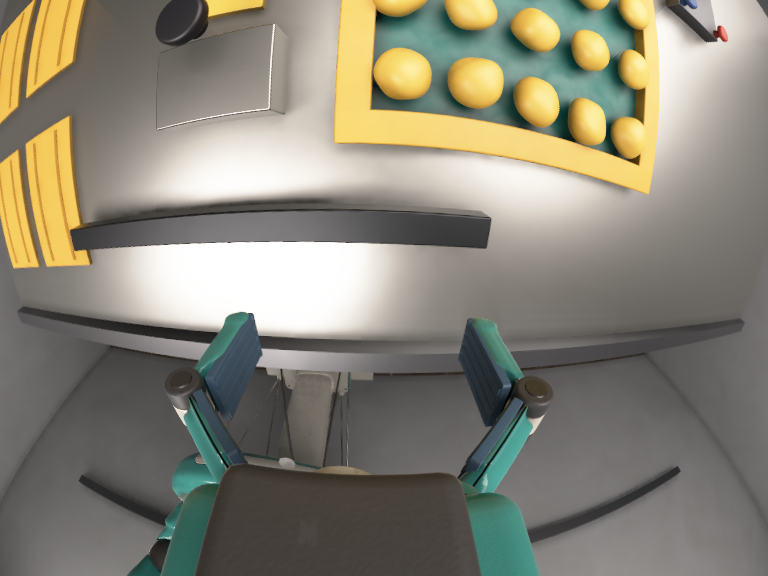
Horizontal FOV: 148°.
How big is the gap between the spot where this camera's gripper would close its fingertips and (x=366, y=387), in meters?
1.38

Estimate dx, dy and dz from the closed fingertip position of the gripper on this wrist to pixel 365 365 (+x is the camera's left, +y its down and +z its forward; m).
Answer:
(0.011, 0.068, 0.204)

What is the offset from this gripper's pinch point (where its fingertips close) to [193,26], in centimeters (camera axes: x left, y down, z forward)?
(11.8, -20.0, -2.0)

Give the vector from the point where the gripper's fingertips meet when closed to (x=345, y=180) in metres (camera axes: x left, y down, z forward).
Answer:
(0.025, -0.125, 0.133)

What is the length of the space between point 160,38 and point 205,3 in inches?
1.58

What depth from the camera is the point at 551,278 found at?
0.32 metres

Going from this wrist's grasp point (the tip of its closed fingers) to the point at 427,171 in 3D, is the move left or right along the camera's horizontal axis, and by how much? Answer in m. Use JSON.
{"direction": "right", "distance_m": 0.052}

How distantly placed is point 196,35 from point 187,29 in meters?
0.01

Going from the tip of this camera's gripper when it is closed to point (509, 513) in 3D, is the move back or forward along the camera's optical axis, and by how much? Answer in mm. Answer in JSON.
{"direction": "back", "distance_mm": 92}

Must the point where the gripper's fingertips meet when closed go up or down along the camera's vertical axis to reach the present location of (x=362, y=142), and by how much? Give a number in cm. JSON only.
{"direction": "up", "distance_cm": 14.3}

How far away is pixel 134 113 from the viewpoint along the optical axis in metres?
0.21

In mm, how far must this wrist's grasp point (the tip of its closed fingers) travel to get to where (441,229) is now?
149

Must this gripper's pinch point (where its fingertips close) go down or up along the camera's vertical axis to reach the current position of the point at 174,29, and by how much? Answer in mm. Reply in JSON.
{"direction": "up", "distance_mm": 202}

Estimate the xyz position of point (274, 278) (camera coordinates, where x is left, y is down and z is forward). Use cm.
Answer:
(12.0, -1.0, 31.1)

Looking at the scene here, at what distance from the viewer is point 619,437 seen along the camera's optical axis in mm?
1039

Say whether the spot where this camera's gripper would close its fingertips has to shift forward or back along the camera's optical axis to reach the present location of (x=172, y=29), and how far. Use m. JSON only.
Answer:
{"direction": "back", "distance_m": 0.023}

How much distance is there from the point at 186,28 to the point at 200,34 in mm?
29

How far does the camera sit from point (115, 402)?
1053mm

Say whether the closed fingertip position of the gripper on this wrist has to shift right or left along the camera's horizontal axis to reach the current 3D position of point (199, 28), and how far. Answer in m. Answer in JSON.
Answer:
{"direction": "left", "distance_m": 0.117}

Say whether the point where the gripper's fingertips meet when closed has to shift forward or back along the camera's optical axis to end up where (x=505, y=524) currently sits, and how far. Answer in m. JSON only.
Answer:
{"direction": "back", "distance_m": 0.095}
